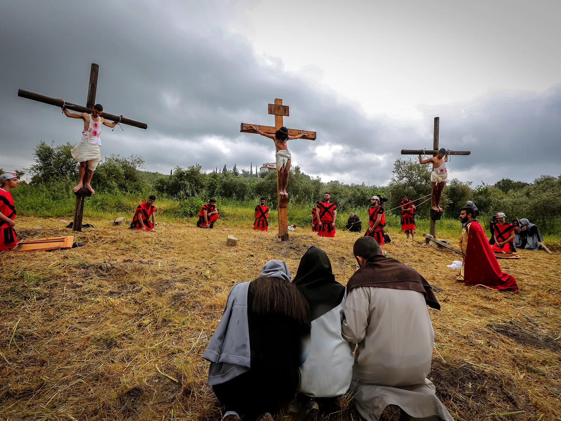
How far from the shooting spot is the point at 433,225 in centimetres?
964

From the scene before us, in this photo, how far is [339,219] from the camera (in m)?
15.5

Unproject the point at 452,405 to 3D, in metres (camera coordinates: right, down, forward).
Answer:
(1.35, 1.52, 1.99)

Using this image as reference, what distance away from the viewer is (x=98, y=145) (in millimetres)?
5760

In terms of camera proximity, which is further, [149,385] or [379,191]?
[379,191]

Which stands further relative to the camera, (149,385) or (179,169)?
(179,169)

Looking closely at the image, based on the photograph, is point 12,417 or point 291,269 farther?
point 291,269

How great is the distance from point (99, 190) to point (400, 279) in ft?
56.2

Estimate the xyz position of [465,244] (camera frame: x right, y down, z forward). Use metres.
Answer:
(4.00, 0.73, 5.52)

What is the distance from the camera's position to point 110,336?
2.86m

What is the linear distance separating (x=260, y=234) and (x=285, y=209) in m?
2.28

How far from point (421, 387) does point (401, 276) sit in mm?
812

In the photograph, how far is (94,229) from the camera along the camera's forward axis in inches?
259

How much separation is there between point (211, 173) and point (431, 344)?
20.6 meters

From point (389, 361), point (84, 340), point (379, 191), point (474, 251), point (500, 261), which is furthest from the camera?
point (379, 191)

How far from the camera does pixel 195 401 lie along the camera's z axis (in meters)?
2.07

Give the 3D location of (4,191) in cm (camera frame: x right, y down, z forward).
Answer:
(-460, -31, 445)

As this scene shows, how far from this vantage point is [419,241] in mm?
10350

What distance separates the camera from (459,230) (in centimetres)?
1437

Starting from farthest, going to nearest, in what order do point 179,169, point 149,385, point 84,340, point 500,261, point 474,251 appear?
point 179,169 → point 500,261 → point 474,251 → point 84,340 → point 149,385

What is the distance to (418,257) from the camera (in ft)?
25.6

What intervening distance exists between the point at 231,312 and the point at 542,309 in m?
5.11

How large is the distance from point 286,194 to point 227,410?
555cm
